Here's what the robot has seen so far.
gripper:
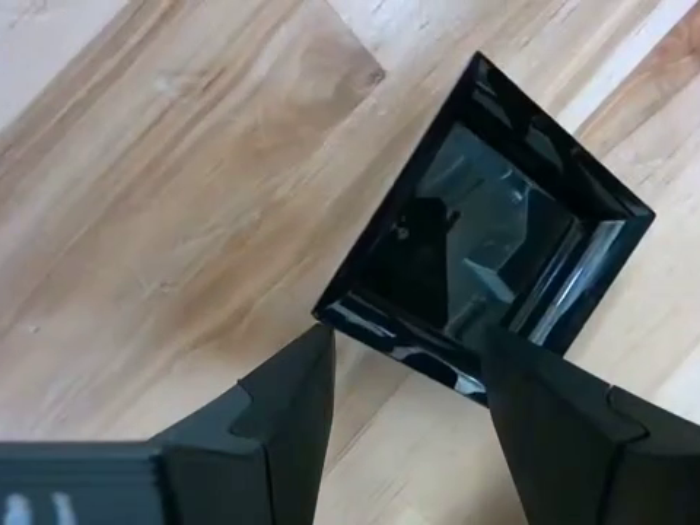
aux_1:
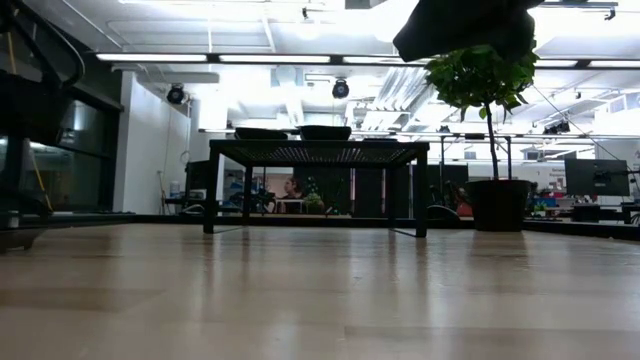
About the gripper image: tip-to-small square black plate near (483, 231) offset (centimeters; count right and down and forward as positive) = (1.6, -2.5, 1.3)
